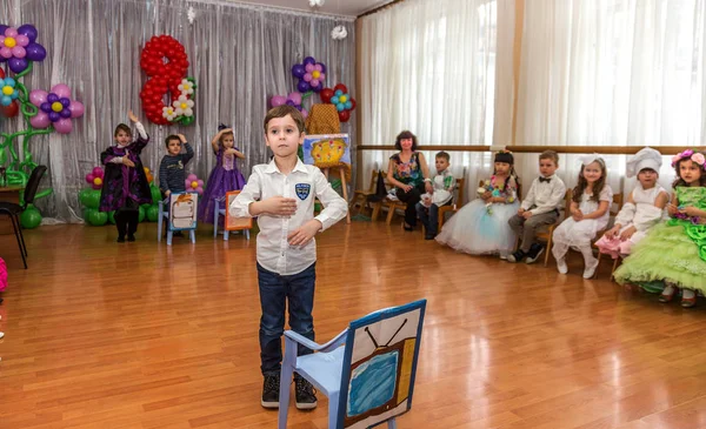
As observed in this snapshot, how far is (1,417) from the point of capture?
215 cm

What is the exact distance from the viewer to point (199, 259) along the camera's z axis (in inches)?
201

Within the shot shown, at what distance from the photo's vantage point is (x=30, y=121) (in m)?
7.00

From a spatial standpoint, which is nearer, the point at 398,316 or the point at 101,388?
the point at 398,316

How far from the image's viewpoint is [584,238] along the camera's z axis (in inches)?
180

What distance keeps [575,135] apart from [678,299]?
1.93 metres

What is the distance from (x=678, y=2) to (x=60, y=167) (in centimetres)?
692

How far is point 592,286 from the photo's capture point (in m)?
4.30

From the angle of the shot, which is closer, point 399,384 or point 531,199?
point 399,384

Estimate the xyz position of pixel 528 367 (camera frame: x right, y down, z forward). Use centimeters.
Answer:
(82, 72, 269)

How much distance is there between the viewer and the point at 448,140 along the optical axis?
23.2ft

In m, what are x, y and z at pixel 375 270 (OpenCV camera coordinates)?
(0.19, 0.46, 4.72)

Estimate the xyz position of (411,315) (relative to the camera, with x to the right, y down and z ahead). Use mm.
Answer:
(178, 308, 1756)

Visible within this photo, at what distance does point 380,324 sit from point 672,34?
4.05m

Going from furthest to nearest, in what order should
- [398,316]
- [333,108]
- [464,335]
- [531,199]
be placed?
1. [333,108]
2. [531,199]
3. [464,335]
4. [398,316]

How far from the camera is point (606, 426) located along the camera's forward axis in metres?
2.14

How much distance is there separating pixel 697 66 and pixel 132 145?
5099 mm

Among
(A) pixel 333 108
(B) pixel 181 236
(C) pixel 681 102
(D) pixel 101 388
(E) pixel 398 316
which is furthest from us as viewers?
(A) pixel 333 108

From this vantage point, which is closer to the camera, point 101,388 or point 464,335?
point 101,388

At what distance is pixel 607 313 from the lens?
3596 mm

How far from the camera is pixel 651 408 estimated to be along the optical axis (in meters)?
2.28

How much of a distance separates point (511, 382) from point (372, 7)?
7.07 metres

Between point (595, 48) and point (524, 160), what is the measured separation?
128cm
